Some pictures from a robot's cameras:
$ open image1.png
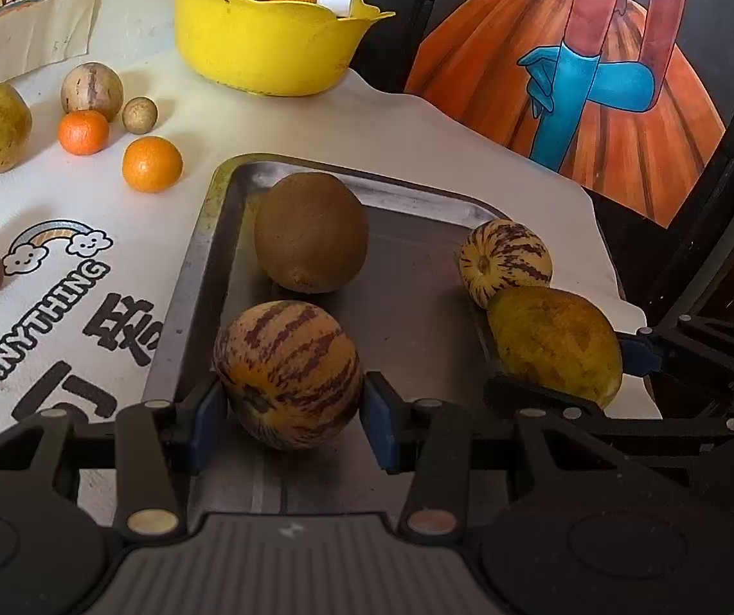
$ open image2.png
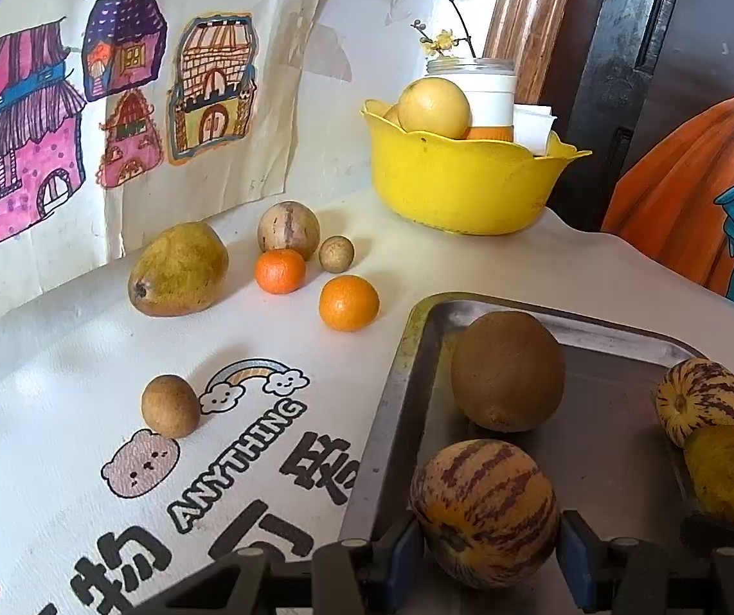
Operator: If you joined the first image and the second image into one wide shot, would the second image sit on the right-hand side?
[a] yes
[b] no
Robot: b
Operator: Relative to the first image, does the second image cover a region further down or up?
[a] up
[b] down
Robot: a
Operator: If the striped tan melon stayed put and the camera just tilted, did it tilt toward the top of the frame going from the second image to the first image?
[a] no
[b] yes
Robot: a
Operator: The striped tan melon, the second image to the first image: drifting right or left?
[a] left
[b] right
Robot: a
